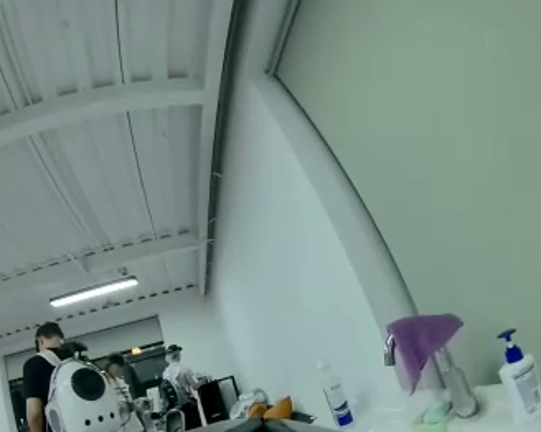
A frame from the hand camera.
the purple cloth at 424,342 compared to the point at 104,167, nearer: the purple cloth at 424,342
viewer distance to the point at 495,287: 0.51 metres
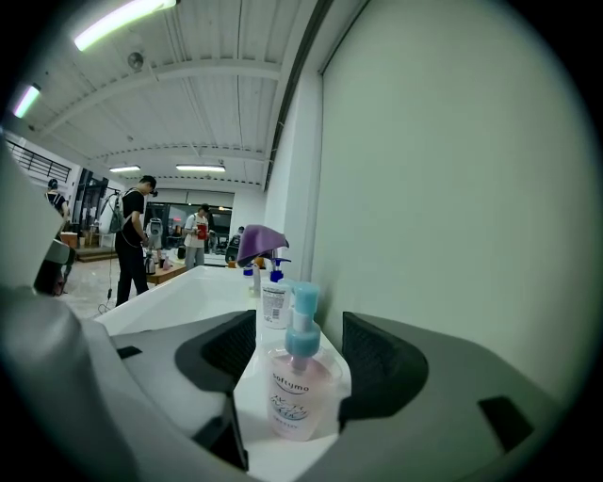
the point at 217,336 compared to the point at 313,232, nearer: the point at 217,336
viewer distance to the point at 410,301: 0.25 metres
